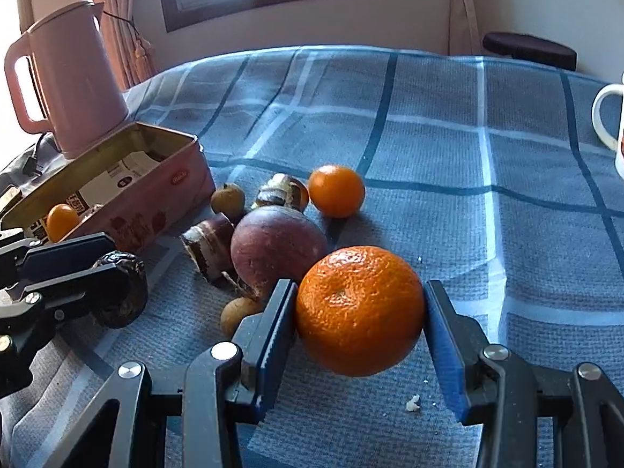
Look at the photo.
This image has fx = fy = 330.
[request] A list sorted from nearest to farthest from the camera puts the pink kettle before the large orange located at 360,301. Is that order wrong or correct?
[reply] Wrong.
[request] If a pointer landed on the large orange located at 360,301 when it was meant for the pink kettle, which direction would correct it, right or left?
[reply] Left.
[request] If a push sent the large orange located at 360,301 sliding away from the pink kettle, which direction would it head from the camera's viewpoint, left or right?
[reply] Right.
